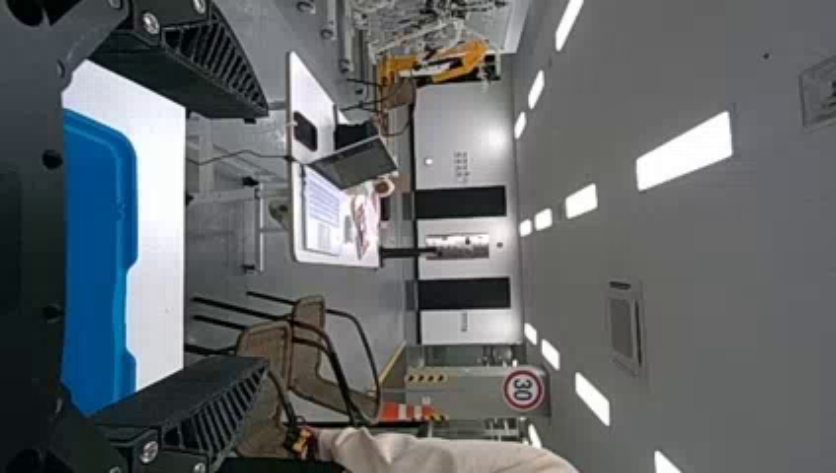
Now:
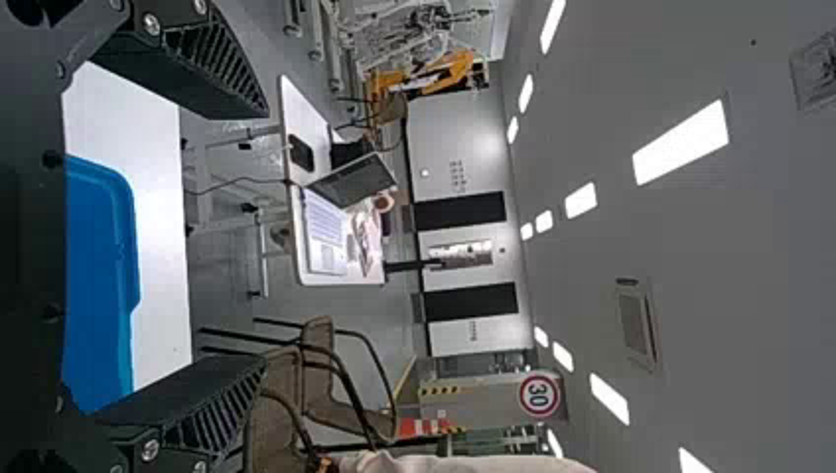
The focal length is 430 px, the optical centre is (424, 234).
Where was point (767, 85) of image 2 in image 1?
[776, 100]
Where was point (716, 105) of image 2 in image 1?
[723, 116]
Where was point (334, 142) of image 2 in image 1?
[339, 123]
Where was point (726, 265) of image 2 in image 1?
[718, 276]
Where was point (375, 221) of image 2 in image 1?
[374, 205]
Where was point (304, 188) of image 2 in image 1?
[305, 166]
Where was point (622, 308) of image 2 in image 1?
[611, 311]
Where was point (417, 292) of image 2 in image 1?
[411, 280]
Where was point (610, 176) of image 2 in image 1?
[611, 179]
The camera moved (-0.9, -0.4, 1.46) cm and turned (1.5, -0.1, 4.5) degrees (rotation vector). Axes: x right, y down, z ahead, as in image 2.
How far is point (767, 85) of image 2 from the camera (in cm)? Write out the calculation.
In image 1: (776, 100)
Lens distortion: small
With the camera's turn undone = (776, 100) rotated by (-1.5, 0.1, -4.5) degrees = (763, 85)
Parallax in x = 763 − 767 = -4 px, too small to triangulate
Depth by eye ≈ 210.3 cm
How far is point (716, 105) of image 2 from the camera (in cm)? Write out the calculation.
In image 1: (723, 116)
Lens distortion: small
With the camera's turn undone = (723, 116) rotated by (-1.5, 0.1, -4.5) degrees = (712, 105)
Parallax in x = 712 − 716 = -4 px, too small to triangulate
Depth by eye ≈ 243.2 cm
